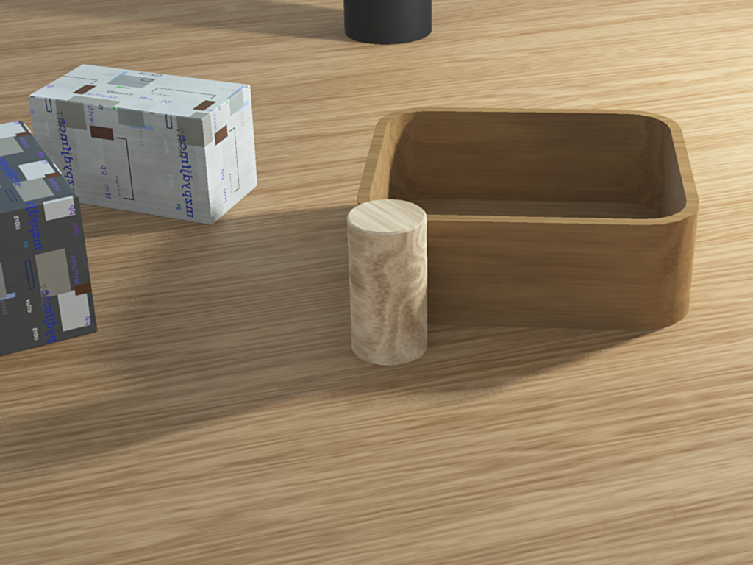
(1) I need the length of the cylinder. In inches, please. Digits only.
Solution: 3.3
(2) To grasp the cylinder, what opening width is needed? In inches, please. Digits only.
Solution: 1.5
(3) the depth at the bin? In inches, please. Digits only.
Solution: 34.1
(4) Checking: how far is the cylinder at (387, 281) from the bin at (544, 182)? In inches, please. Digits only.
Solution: 8.6
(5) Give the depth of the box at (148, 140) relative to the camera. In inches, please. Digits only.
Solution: 33.4
